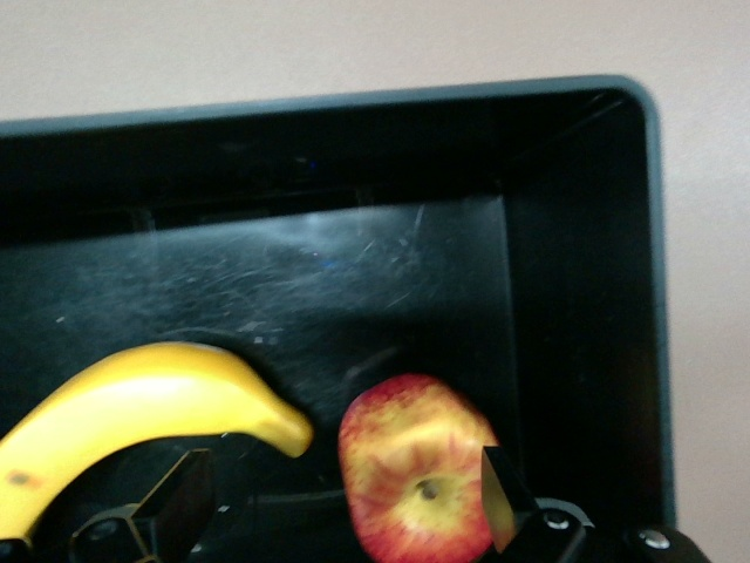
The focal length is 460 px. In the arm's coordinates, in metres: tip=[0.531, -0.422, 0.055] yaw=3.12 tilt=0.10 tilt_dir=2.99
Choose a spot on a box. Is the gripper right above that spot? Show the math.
Box: at (350, 101)
Where the gripper would land: (348, 440)
Gap right in the picture ~ 0.002 m
Gap up in the picture ~ 0.114 m
Picture right, in the arm's axes = (cos(yaw), sin(yaw)) = (cos(3.12), sin(3.12)) = (-1.000, 0.022)
Picture up, in the arm's axes = (-sin(yaw), cos(yaw)) = (-0.022, -1.000)
Move = gap right * picture right + gap up * picture up = 0.002 * (-1.000, 0.022) + 0.114 * (-0.022, -1.000) = (-0.005, -0.114) m
New position = tip + move = (0.531, -0.422) + (-0.005, -0.114) = (0.526, -0.536) m
Length of the move = sqrt((-0.005)**2 + (-0.114)**2) = 0.114 m
Lined up (within 0.02 m)? 0.114 >= 0.02, so no
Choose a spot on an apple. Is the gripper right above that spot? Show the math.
Apple: at (416, 468)
Where the gripper would land: (348, 440)
Gap right in the picture ~ 0.024 m
Gap up in the picture ~ -0.004 m
Picture right, in the arm's axes = (cos(yaw), sin(yaw)) = (cos(3.12), sin(3.12)) = (-1.000, 0.022)
Picture up, in the arm's axes = (-sin(yaw), cos(yaw)) = (-0.022, -1.000)
Move = gap right * picture right + gap up * picture up = 0.024 * (-1.000, 0.022) + (-0.004) * (-0.022, -1.000) = (-0.024, 0.005) m
New position = tip + move = (0.531, -0.422) + (-0.024, 0.005) = (0.507, -0.417) m
Length of the move = sqrt((-0.024)**2 + 0.005**2) = 0.025 m
Lined up (within 0.02 m)? 0.025 >= 0.02, so no
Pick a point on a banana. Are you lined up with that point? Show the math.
Banana: at (128, 404)
Where the gripper would land: (348, 440)
Gap right in the picture ~ -0.087 m
Gap up in the picture ~ 0.015 m
Picture right, in the arm's axes = (cos(yaw), sin(yaw)) = (cos(3.12), sin(3.12)) = (-1.000, 0.022)
Picture up, in the arm's axes = (-sin(yaw), cos(yaw)) = (-0.022, -1.000)
Move = gap right * picture right + gap up * picture up = -0.087 * (-1.000, 0.022) + 0.015 * (-0.022, -1.000) = (0.087, -0.017) m
New position = tip + move = (0.531, -0.422) + (0.087, -0.017) = (0.618, -0.439) m
Length of the move = sqrt(0.087**2 + (-0.017)**2) = 0.089 m
Lined up (within 0.02 m)? 0.089 >= 0.02, so no
